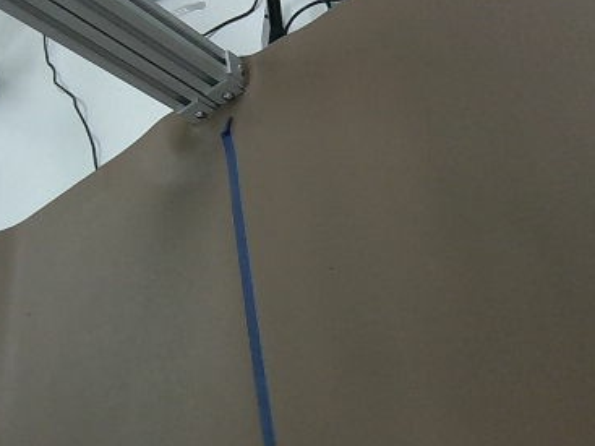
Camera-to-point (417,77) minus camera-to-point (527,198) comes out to eight centimetres.
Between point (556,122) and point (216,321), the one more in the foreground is point (556,122).
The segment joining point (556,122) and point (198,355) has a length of thirty centimetres.
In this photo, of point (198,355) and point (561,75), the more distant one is point (198,355).
